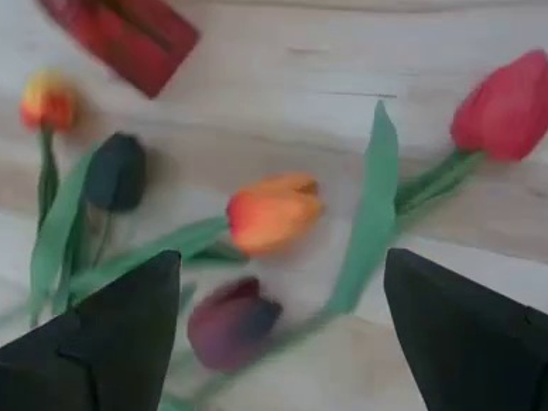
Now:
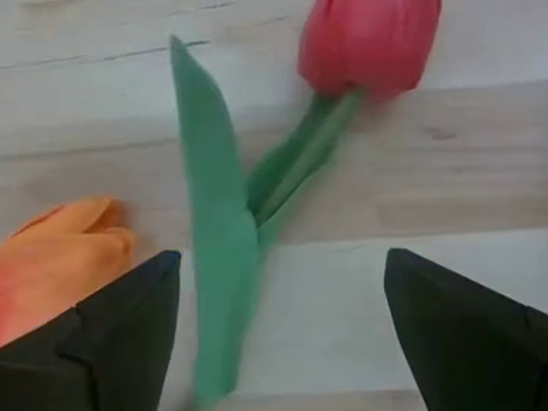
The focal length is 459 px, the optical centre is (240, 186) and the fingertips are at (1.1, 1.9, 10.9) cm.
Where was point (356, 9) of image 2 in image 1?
[492, 107]
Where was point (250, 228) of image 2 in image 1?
[392, 215]
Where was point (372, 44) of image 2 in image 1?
[498, 130]
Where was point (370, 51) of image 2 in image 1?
[496, 133]
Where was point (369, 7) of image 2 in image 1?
[501, 108]
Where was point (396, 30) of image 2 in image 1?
[515, 123]
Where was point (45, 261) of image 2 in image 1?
[276, 202]
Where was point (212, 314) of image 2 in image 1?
[354, 258]
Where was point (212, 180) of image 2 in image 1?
[376, 182]
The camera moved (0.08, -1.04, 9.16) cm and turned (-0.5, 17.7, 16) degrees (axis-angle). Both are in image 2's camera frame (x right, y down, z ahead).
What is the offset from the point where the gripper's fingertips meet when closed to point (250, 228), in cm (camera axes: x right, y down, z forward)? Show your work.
In image 1: (392, 215)
Lens distortion: small
Corrected for the turn = (392, 215) rotated by (0.5, -17.7, -16) degrees = (248, 188)
Parallax in y = 188 - 228 = -40 px
Pixels from centre = 188 - 186 = 2 px
Depth = (focal length × move down - pixels from centre × move ahead) / parallax = (459 × (-1.04) - 2 × 9.16) / (-40) = (-477.36 - 18.32) / (-40) = -495.68 / (-40) = 12.4 cm
Right of the camera = (x - centre x) × depth / focal length = (250 - 240) × 12.4 / 459 = 0.3 cm
Down from the camera = (y - centre y) × depth / focal length = (228 - 186) × 12.4 / 459 = 1.1 cm
From the fingertips = (right, down, depth) - fingertips = (0.3, 1.1, 12.4) - (1.1, 1.9, 10.9) = (-0.8, -0.8, 1.5) cm
Between the fingers? no
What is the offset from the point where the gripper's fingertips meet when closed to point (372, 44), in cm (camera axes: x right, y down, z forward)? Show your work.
In image 1: (498, 130)
Lens distortion: small
Corrected for the turn = (498, 130) rotated by (0.5, -17.7, -16) degrees = (314, 89)
Parallax in x = 314 - 372 = -58 px
Pixels from centre = 314 - 240 = 74 px
Depth = (focal length × move right - pixels from centre × move ahead) / parallax = (459 × 0.08 - 74 × 9.16) / (-58) = (36.72 - 677.84) / (-58) = -641.12 / (-58) = 11.1 cm
Right of the camera = (x - centre x) × depth / focal length = (372 - 240) × 11.1 / 459 = 3.2 cm
Down from the camera = (y - centre y) × depth / focal length = (44 - 186) × 11.1 / 459 = -3.4 cm
From the fingertips = (right, down, depth) - fingertips = (3.2, -3.4, 11.1) - (1.1, 1.9, 10.9) = (2.1, -5.3, 0.2) cm
Between the fingers? no
